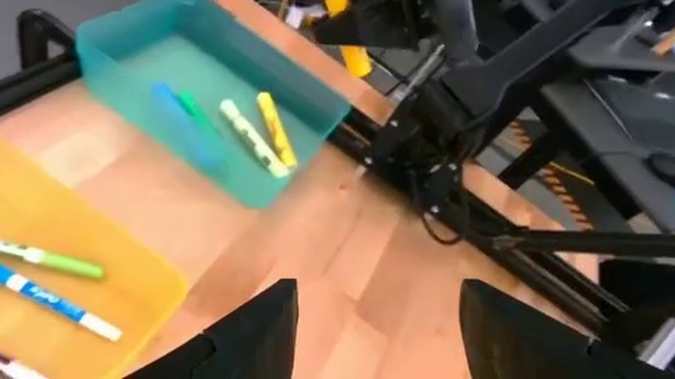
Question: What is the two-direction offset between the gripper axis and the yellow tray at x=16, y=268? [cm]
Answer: 25.2cm to the left and 9.7cm down

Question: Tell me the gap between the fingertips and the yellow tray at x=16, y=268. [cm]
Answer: 34.6cm

